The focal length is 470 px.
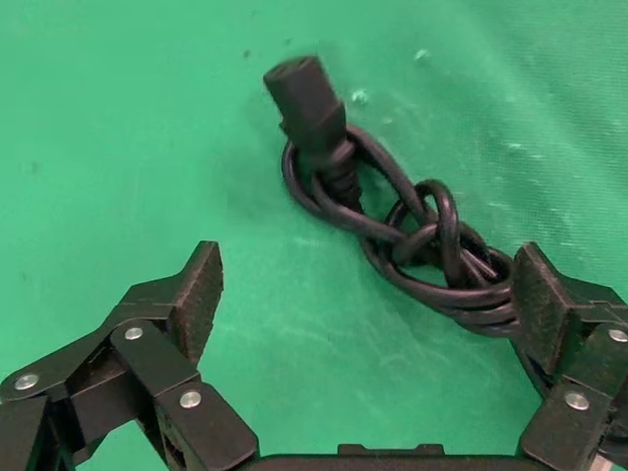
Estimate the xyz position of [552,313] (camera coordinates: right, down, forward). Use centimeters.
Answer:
(6.5, 2.1, 12.5)

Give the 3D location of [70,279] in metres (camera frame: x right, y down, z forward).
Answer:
(-0.107, 0.020, 0.212)

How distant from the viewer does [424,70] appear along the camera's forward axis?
19.3cm

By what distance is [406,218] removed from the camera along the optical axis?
0.634ft

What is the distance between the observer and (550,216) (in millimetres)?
200

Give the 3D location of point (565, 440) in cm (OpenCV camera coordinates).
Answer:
(4.1, 3.3, 7.4)

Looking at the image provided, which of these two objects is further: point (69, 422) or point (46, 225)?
point (46, 225)

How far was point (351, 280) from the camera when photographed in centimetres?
20.7

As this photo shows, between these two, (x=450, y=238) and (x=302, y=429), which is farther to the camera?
(x=302, y=429)

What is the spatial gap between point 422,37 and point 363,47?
0.98 inches

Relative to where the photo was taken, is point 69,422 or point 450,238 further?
point 450,238

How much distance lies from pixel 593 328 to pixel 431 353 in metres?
0.106

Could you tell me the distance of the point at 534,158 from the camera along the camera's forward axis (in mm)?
196

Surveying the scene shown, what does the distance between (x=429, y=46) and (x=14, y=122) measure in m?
0.176

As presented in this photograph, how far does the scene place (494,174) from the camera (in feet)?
0.650

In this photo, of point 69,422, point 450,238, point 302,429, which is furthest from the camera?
point 302,429

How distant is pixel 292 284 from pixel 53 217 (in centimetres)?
10.7

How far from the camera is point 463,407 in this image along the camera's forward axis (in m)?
0.214

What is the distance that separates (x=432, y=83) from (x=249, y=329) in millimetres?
132

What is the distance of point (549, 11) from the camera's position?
0.187 metres

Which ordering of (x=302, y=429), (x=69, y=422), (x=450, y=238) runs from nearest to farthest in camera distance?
(x=69, y=422) < (x=450, y=238) < (x=302, y=429)

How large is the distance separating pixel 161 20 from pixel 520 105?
0.152m

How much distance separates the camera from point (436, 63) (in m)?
0.192
